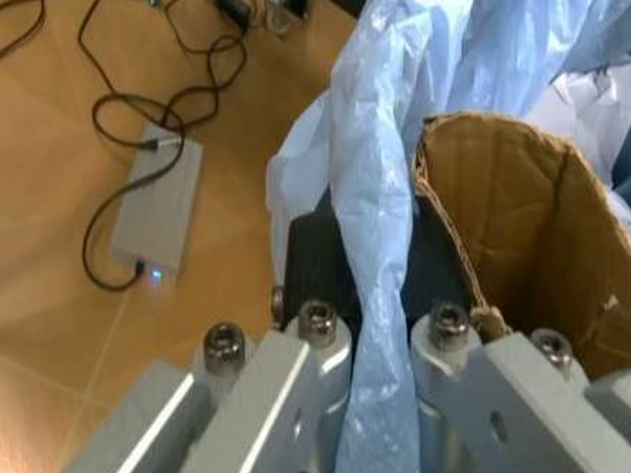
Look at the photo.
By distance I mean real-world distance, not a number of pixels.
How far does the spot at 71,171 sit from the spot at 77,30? Roughly 31.9 centimetres.
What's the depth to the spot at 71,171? It's roughly 97.7 centimetres from the lens.
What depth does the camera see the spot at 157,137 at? Looks like 104.7 centimetres.
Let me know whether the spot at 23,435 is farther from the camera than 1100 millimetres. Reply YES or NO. NO
